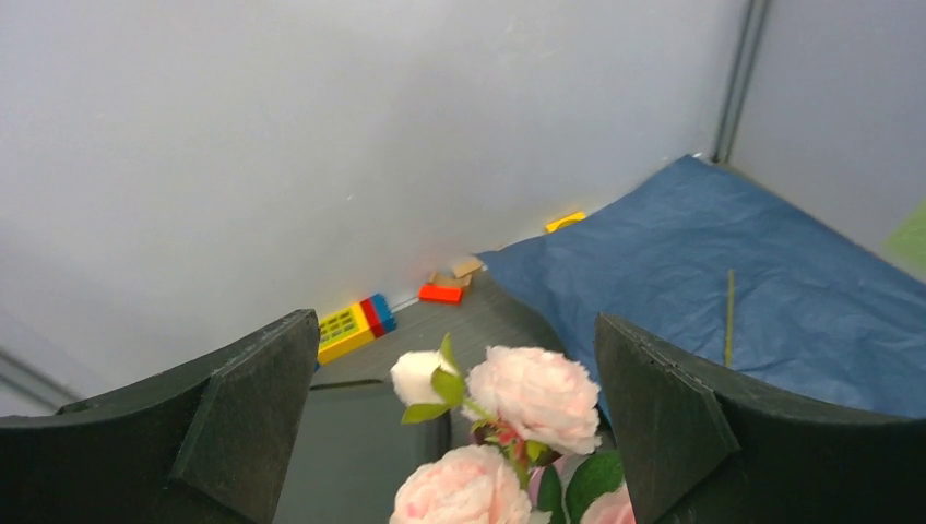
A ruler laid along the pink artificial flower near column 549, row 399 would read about 6.9 centimetres.
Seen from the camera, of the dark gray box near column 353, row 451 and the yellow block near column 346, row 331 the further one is the yellow block.
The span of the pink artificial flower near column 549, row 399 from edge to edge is 4.7 centimetres.
